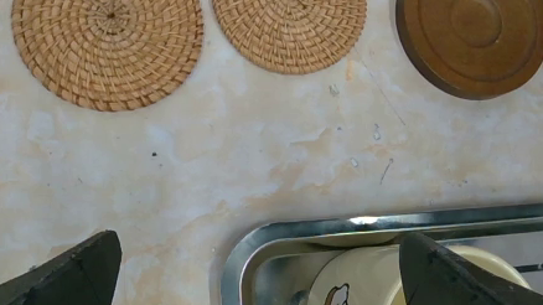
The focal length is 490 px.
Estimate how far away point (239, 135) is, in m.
0.29
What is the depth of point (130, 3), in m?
0.28
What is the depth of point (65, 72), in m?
0.27
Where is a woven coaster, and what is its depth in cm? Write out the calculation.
Position in the image: (105, 13)
Opposite edges: (13, 23), (202, 23)
Apparent span = 202 − 13 = 189 px
Actual span ≈ 10.6 cm
Depth = focal length × actual span / apparent span = 490 × 10.6 / 189 = 27.5 cm
